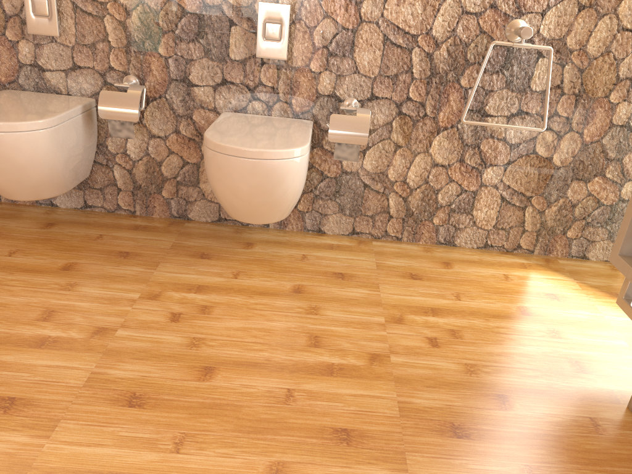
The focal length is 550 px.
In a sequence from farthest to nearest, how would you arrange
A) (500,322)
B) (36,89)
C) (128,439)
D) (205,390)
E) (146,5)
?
1. (36,89)
2. (146,5)
3. (500,322)
4. (205,390)
5. (128,439)

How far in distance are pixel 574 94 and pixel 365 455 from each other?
1640 millimetres

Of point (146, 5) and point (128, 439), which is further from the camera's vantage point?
point (146, 5)

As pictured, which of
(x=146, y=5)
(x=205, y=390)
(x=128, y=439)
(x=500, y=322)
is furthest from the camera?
(x=146, y=5)

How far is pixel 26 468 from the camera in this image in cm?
118

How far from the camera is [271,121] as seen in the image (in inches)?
83.7

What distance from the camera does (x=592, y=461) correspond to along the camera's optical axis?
1.36 metres

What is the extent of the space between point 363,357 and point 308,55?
1176 millimetres

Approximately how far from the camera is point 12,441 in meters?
1.24

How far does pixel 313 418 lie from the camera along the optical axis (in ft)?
4.60

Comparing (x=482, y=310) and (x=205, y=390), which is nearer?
(x=205, y=390)

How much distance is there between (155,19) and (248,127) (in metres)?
0.56

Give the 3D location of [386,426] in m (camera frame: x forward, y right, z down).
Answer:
(1.40, 0.18, 0.49)

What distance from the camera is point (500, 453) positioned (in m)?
1.35

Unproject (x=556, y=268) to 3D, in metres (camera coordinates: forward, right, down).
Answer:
(2.36, 1.04, 0.14)

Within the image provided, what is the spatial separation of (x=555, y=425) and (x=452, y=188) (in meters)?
1.12

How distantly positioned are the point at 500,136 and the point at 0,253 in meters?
1.98

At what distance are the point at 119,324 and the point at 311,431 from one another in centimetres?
72

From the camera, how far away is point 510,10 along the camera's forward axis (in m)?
2.03

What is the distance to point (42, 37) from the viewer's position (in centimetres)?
212

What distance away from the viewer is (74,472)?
118 centimetres

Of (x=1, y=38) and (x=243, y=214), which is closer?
(x=243, y=214)

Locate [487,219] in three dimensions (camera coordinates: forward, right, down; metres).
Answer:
(2.38, 0.74, -0.08)
